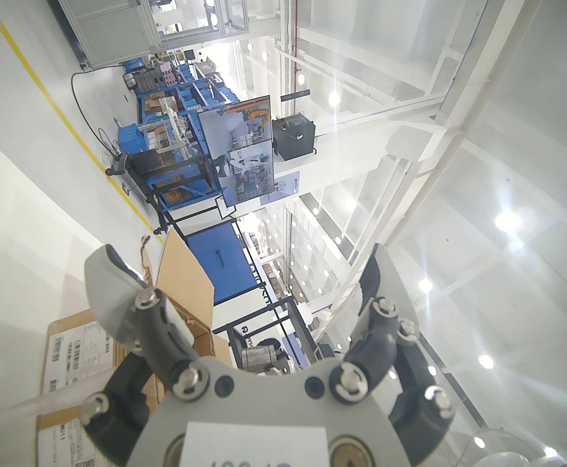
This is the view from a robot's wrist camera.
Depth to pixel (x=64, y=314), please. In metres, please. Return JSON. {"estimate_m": 0.32}
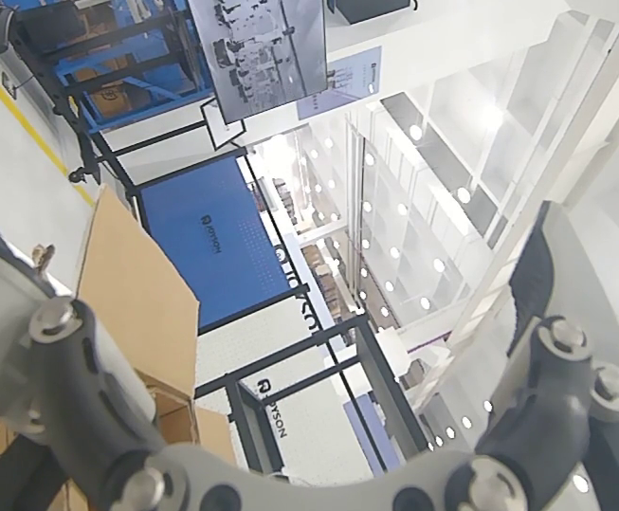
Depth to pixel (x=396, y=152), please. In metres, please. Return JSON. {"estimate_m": 6.29}
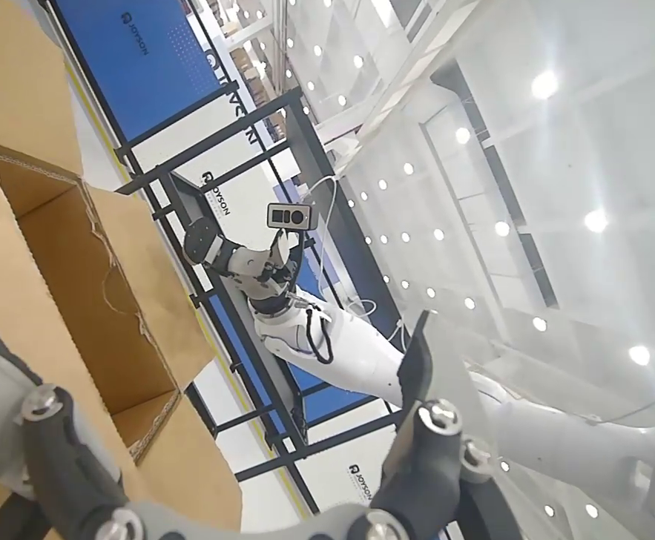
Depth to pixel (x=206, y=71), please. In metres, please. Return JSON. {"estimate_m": 2.73}
